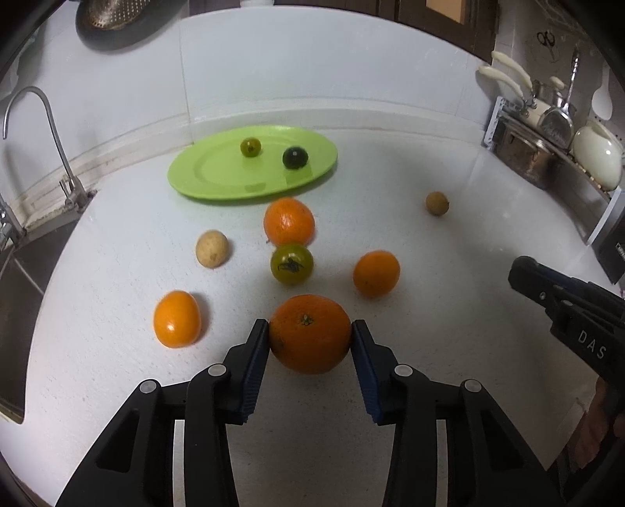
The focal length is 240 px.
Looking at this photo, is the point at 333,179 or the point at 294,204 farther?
the point at 333,179

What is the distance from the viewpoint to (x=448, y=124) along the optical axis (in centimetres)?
42.6

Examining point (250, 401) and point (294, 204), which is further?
point (294, 204)

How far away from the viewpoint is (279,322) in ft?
0.338

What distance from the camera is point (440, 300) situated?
16.4 centimetres

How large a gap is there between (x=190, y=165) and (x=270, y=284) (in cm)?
21.7

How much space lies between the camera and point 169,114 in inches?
11.87

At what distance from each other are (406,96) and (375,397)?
1.733ft

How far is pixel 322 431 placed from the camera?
0.351 ft

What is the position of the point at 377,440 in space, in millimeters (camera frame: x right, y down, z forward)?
(38, 97, 102)

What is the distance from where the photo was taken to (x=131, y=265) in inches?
6.88

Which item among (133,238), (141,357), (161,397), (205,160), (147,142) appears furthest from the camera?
(147,142)

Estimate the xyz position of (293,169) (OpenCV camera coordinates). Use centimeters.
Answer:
(-1.8, -11.1, 26.5)

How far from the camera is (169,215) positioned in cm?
22.0

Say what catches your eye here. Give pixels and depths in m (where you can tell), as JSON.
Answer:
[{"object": "tap", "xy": [54, 132]}, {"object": "green tomato", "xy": [292, 263], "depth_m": 0.154}, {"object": "large orange", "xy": [310, 333], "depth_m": 0.095}, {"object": "brown fruit", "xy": [437, 203], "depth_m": 0.219}, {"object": "pale potato-like fruit", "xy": [211, 248], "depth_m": 0.163}, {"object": "green plate", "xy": [219, 173], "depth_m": 0.265}]

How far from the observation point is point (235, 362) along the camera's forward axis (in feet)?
0.265

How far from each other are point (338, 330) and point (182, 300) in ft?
0.303

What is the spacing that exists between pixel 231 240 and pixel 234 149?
0.190 meters
